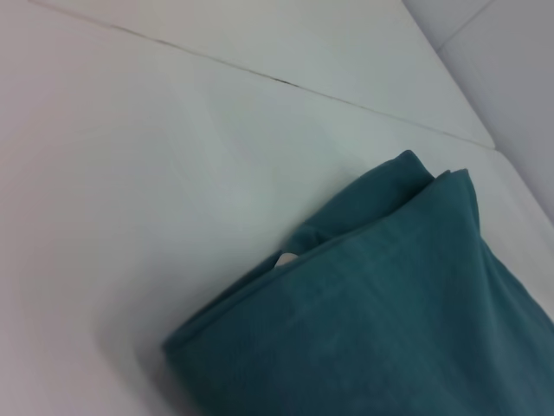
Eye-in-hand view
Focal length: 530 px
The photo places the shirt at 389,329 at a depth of 9 inches.
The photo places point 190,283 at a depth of 9 inches.
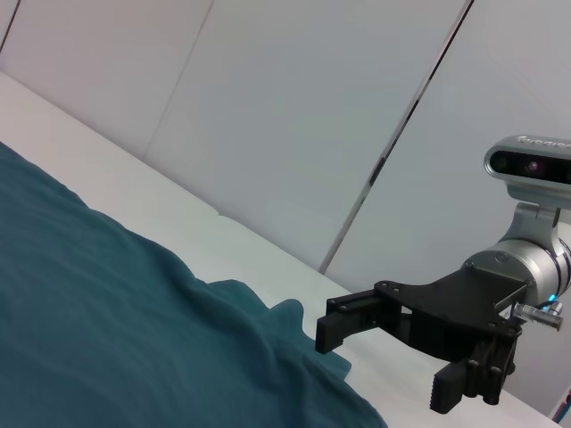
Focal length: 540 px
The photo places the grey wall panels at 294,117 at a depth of 33 inches.
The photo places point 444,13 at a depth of 29 inches.
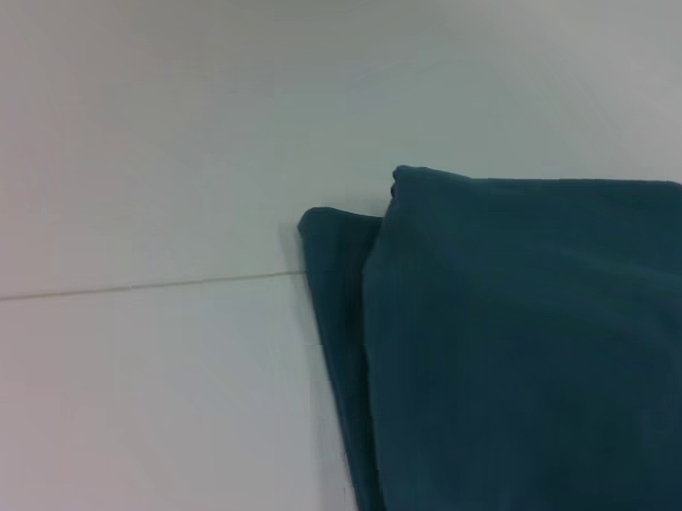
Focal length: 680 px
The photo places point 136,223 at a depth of 13 inches.
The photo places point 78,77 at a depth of 18 inches.
